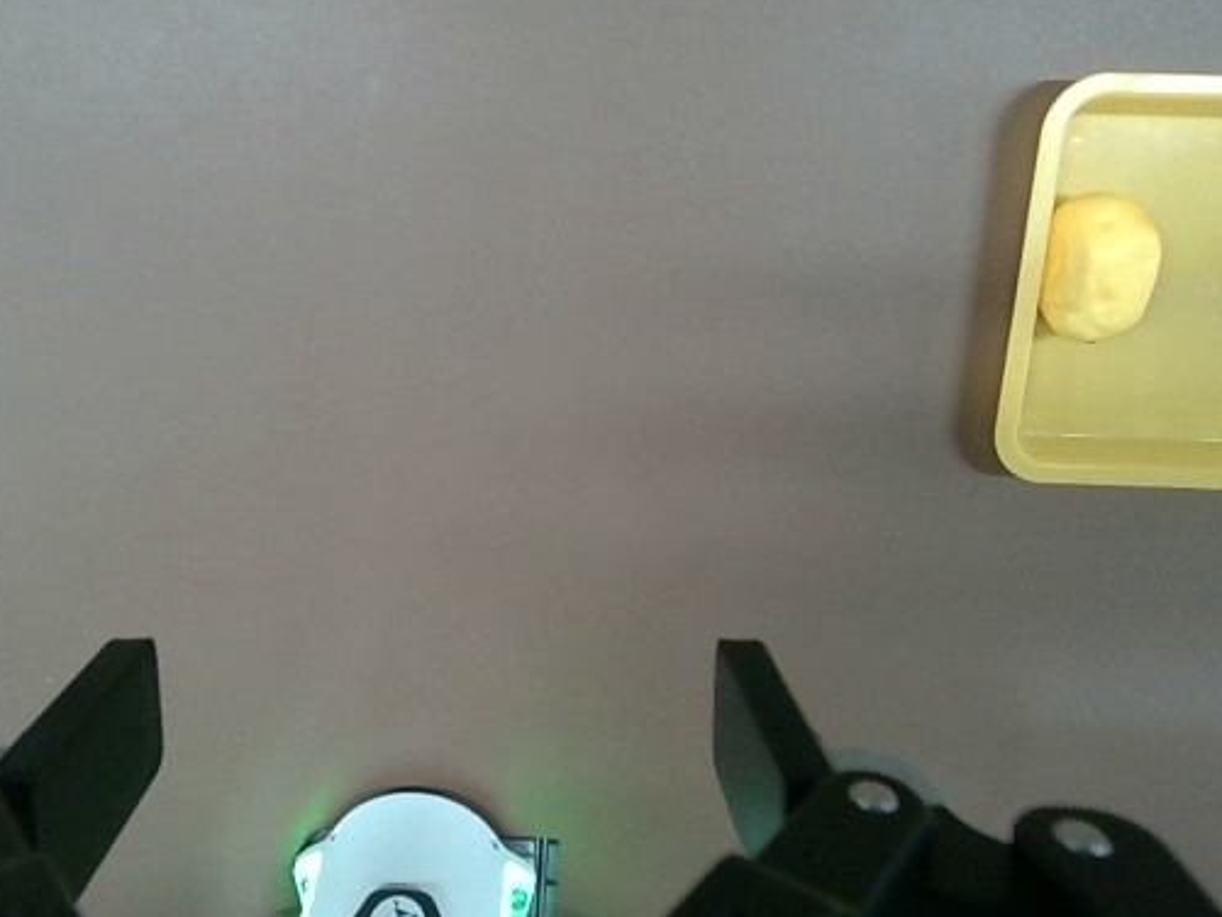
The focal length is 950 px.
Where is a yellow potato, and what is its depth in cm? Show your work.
Position in the image: (1106, 245)
Opposite edges: (1091, 339), (1112, 196)
Apparent size = √((1112 - 1091)² + (339 - 196)²) = 145 px
Physical size ≈ 8.7 cm
Distance = focal length · physical size / apparent size = 950 · 8.7 / 145 = 57.0 cm
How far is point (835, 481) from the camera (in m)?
0.644
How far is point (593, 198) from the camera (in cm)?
60.8
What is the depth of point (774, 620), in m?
0.668
